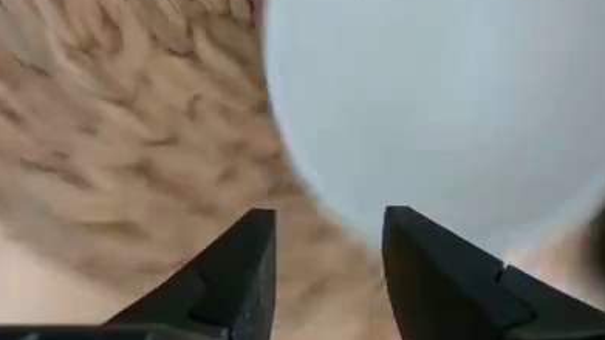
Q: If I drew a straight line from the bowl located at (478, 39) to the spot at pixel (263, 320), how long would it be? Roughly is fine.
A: 16 cm
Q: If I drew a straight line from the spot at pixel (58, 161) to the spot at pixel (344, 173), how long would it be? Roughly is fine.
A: 12 cm
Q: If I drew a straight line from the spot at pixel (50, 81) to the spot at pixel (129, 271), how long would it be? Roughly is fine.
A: 9 cm
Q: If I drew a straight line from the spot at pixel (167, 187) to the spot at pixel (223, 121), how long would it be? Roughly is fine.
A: 4 cm
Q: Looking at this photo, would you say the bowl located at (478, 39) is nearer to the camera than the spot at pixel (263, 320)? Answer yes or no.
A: no
